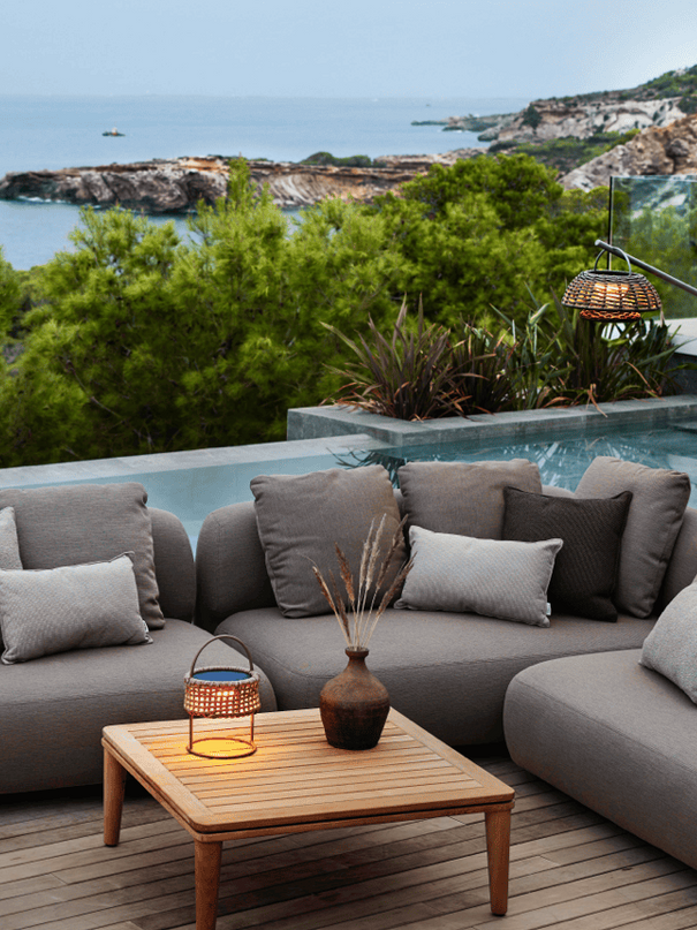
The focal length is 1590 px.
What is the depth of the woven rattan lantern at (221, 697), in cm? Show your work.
Edge pixels: (221, 634), (221, 760)
True size ≈ 29.8 cm
Size in pixels = 760 - 634 = 126 px
Depth = focal length · true size / size in pixels = 1590 · 29.8 / 126 = 376.0 cm
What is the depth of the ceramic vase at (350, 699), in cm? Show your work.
Edge pixels: (354, 649), (354, 750)
True size ≈ 23.9 cm
Size in pixels = 750 - 649 = 101 px
Depth = focal length · true size / size in pixels = 1590 · 23.9 / 101 = 376.2 cm
